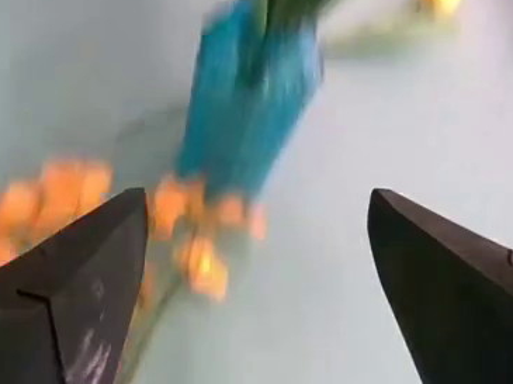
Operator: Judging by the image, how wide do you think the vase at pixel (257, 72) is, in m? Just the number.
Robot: 0.052
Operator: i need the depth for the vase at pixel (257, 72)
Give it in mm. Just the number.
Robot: 191
